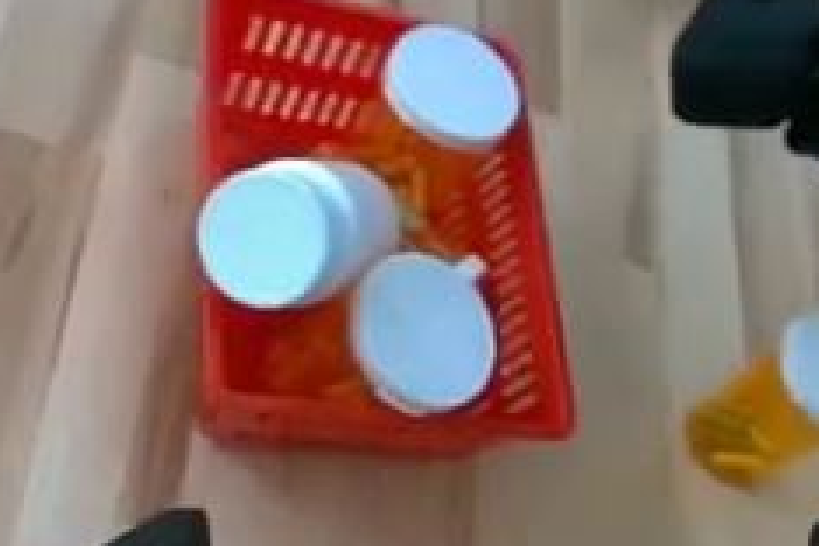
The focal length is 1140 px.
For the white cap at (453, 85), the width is 45 mm.
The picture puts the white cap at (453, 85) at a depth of 364 mm.
